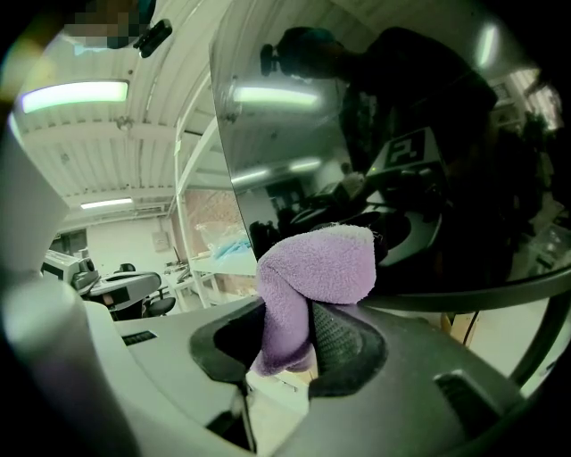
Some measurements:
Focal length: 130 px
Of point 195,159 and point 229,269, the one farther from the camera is point 195,159.
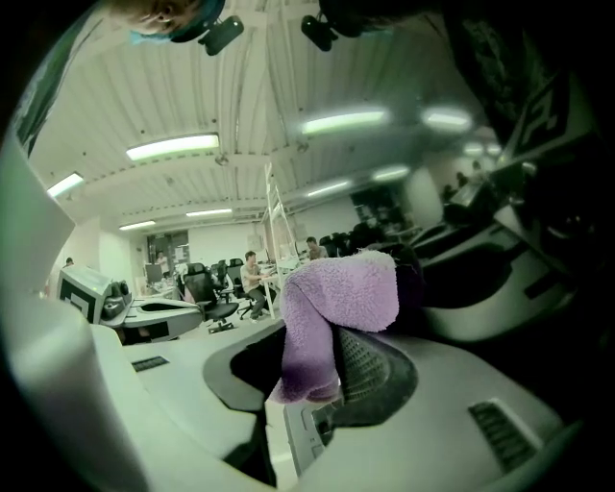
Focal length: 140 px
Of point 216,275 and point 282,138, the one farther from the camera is point 216,275.
